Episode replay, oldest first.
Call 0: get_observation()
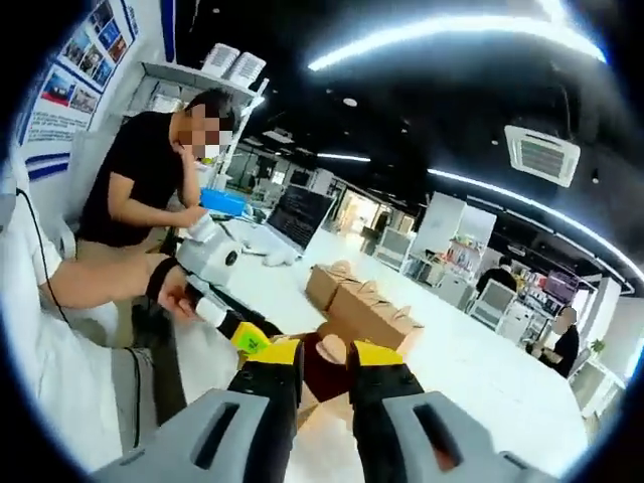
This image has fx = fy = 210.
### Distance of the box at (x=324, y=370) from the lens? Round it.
0.2 metres

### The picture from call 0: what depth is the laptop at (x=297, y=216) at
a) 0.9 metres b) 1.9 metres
a

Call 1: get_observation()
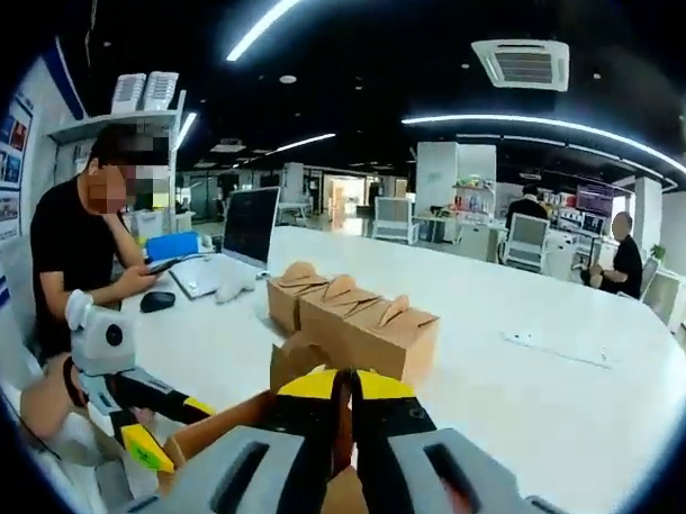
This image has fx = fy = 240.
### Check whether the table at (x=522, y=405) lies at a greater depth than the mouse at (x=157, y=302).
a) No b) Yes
a

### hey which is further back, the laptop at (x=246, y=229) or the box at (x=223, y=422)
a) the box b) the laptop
b

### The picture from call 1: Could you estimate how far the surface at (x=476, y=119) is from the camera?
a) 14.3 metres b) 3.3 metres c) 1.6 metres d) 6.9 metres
b

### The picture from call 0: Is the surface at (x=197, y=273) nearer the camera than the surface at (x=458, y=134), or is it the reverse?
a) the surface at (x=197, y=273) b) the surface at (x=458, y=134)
a

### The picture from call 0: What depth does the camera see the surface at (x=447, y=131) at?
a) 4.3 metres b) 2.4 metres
b

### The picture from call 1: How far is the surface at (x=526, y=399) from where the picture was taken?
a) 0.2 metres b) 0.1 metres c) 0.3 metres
a

